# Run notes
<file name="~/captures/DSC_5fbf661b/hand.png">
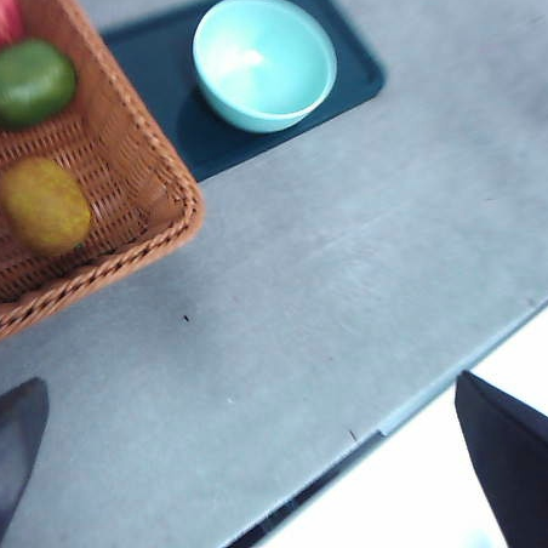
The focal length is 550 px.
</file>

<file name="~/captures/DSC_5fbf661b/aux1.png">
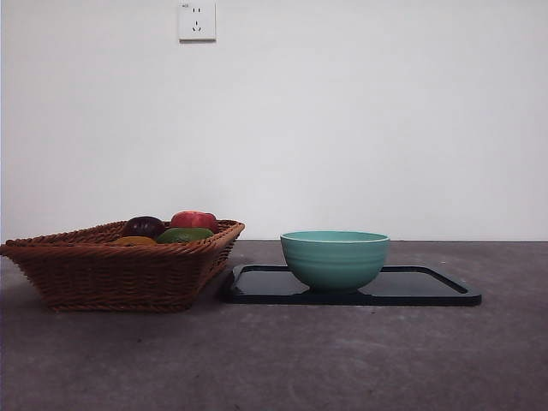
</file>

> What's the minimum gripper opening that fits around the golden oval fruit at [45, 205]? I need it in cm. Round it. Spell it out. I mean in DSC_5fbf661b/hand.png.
five centimetres
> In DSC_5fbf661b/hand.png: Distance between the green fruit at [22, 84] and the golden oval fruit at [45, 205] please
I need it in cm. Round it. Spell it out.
ten centimetres
